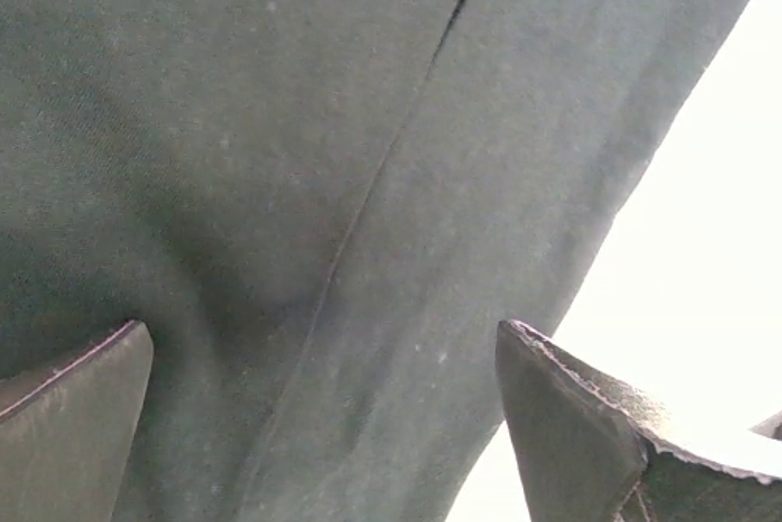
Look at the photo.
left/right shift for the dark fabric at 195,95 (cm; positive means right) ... -2.6
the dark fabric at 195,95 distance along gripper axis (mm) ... 31
